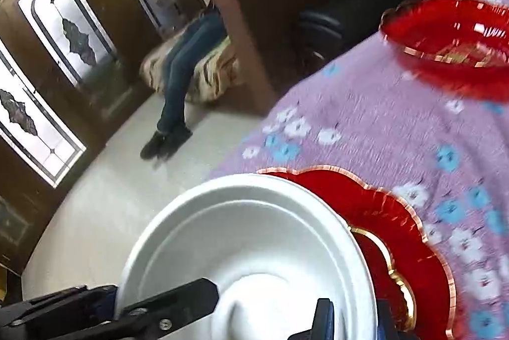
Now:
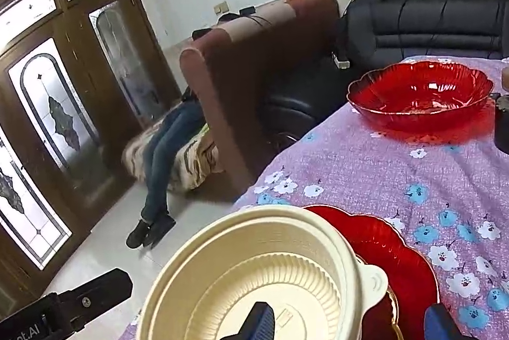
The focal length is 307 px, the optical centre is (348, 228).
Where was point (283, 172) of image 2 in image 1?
[297, 109]
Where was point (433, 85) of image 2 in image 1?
[479, 26]
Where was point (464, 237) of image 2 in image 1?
[493, 225]
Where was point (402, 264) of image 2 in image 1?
[417, 263]
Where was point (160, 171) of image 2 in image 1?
[178, 84]
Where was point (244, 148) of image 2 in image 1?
[267, 63]
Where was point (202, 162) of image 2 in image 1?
[222, 75]
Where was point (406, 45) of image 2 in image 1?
out of view
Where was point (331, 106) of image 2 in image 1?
[363, 26]
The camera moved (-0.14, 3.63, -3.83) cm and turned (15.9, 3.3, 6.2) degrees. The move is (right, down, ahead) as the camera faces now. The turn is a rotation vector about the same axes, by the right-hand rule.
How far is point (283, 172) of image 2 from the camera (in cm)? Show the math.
In image 1: (297, 109)
Lens distortion: too large to triangulate
Estimated depth ≈ 35.6 cm
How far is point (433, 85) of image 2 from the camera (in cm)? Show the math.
In image 1: (479, 26)
Lens distortion: too large to triangulate
Estimated depth ≈ 43.1 cm
